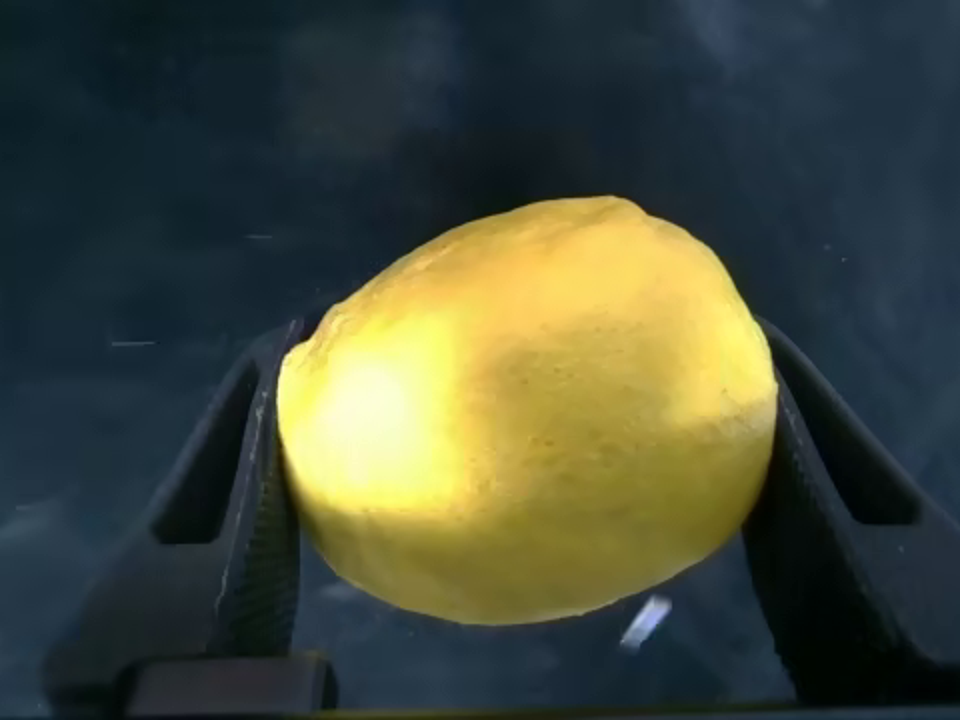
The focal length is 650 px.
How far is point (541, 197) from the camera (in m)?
0.17
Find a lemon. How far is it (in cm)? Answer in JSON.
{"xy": [529, 391], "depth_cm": 7.5}
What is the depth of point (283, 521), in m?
0.09
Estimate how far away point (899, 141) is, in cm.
22.5
